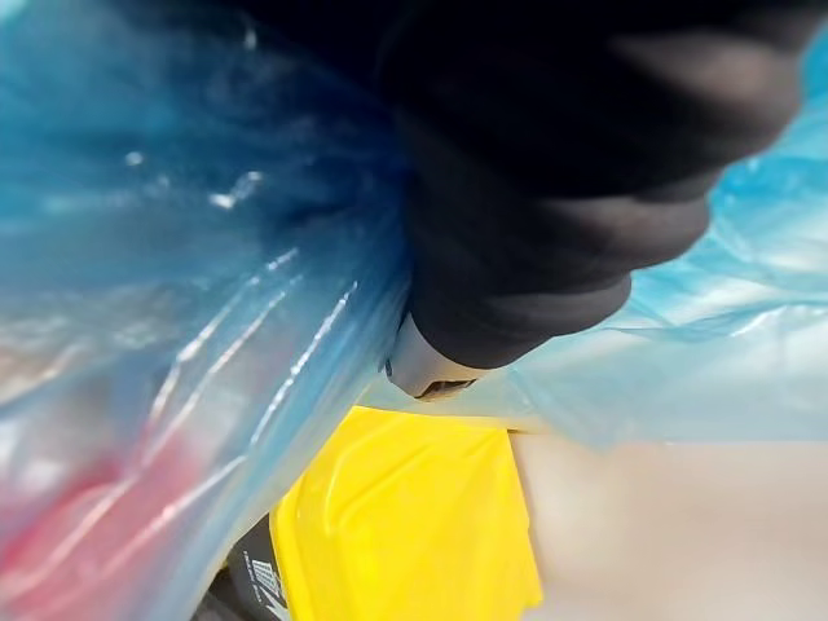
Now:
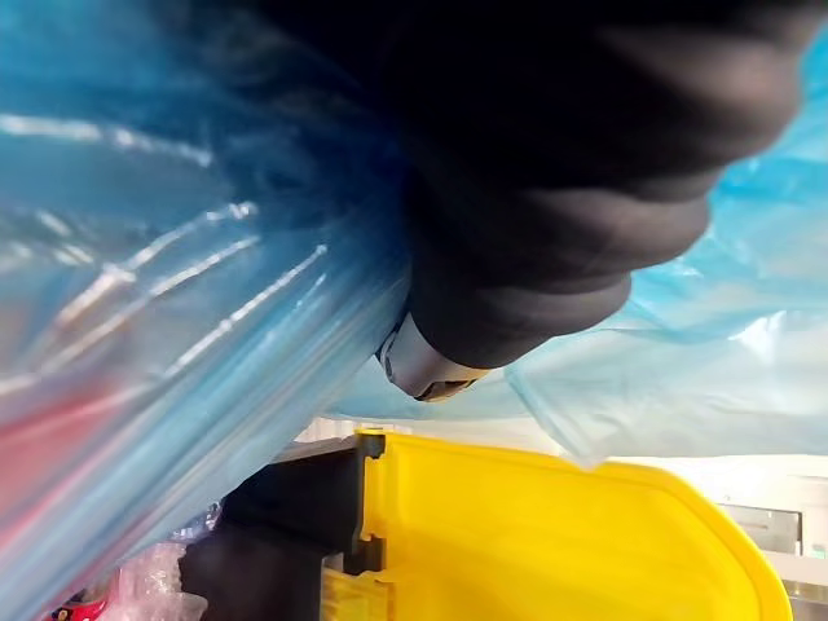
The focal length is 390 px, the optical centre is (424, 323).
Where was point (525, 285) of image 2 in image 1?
on the gripper
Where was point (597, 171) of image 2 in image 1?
on the gripper
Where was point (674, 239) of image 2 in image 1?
on the gripper
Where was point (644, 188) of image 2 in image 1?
on the gripper
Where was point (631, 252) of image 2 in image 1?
on the gripper
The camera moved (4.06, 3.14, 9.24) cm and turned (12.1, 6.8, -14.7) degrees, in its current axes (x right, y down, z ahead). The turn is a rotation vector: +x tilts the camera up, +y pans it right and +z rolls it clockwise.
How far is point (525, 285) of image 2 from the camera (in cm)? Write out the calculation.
In image 1: it moves with the camera, so can't triangulate
Depth by eye ≈ 7.9 cm
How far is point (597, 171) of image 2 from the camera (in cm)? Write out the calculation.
In image 1: it moves with the camera, so can't triangulate
Depth by eye ≈ 6.0 cm
